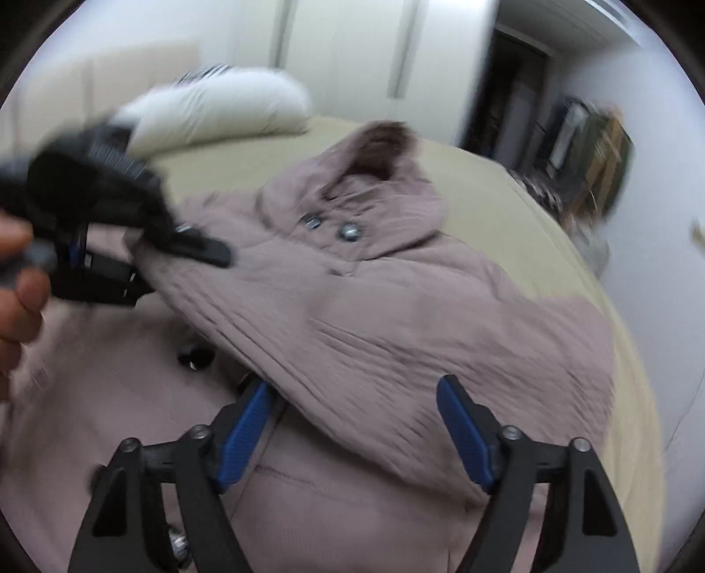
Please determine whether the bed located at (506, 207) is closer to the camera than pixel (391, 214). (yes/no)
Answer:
no
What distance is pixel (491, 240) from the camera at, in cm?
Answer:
I'd estimate 42.8 centimetres.
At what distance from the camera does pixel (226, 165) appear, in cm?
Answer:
Estimated at 50.3 centimetres.
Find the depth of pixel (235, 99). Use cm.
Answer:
57.8 centimetres, roughly.
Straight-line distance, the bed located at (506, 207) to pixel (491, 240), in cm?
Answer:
Close to 27.5 centimetres.
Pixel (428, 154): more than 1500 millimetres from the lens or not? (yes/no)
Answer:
no
